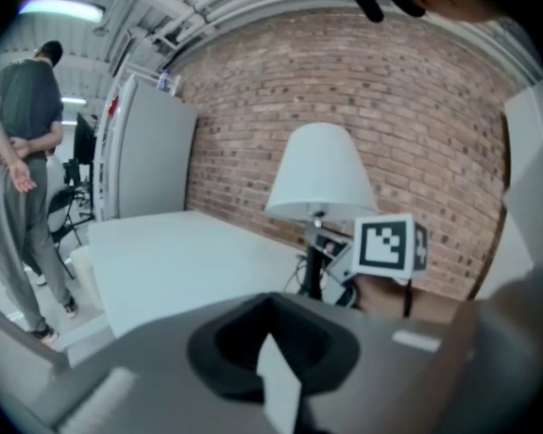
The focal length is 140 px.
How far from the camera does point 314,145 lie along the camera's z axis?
21.1 centimetres

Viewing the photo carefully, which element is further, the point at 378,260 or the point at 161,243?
the point at 161,243

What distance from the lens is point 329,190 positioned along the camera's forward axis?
0.181 metres

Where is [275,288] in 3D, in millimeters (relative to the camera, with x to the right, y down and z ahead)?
(10, 180, 335)

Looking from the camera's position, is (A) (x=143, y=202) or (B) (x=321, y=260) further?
(A) (x=143, y=202)

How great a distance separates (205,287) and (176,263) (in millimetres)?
121

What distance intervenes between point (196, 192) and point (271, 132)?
723 mm

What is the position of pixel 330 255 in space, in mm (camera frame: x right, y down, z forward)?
(87, 56, 199)

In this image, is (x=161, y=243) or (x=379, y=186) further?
(x=379, y=186)

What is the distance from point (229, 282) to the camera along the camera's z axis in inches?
12.59

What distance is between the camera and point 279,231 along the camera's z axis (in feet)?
2.559

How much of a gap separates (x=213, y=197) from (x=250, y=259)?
682mm

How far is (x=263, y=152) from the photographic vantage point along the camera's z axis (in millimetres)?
768

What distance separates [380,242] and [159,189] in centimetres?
113.8

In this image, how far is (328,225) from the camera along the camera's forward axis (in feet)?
2.150

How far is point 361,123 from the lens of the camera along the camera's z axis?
1.783ft

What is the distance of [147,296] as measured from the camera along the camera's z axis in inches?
7.96

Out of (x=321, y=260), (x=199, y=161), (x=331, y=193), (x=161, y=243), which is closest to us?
(x=331, y=193)

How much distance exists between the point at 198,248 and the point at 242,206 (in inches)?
18.59

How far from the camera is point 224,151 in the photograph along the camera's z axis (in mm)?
880

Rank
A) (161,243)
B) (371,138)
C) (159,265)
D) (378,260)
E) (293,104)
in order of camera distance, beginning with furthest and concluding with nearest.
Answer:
(293,104), (371,138), (161,243), (159,265), (378,260)

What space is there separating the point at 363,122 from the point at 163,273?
942 millimetres

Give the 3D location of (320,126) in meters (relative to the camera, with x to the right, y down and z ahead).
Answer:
(0.088, -0.161, 0.224)
